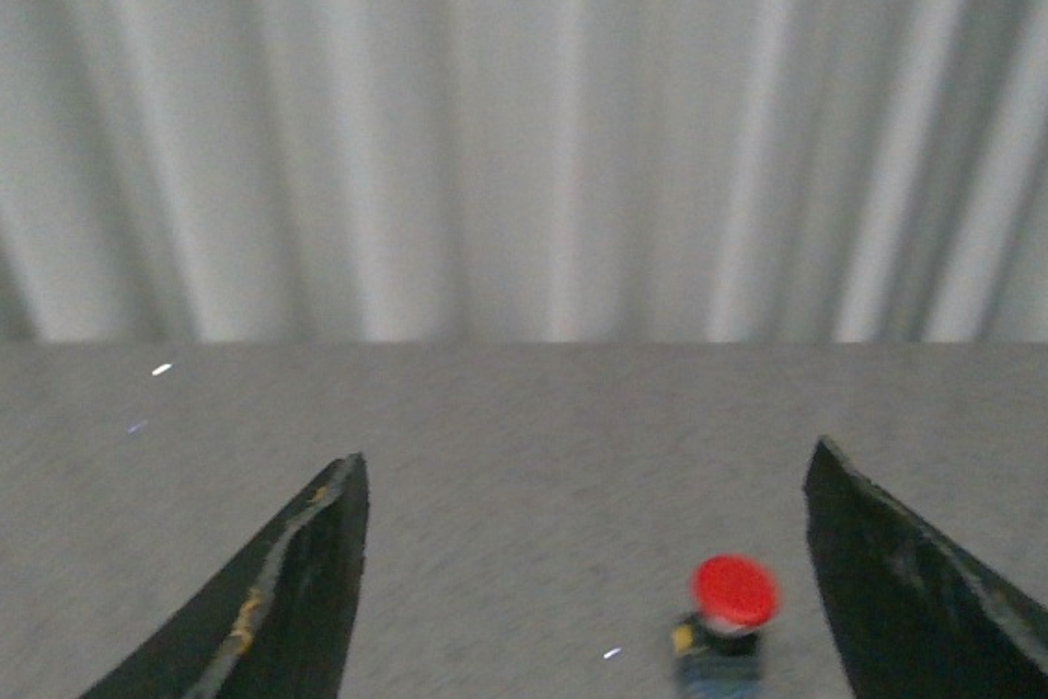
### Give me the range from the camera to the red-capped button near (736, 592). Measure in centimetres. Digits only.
33.4

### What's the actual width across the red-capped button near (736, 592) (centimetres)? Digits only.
3.6

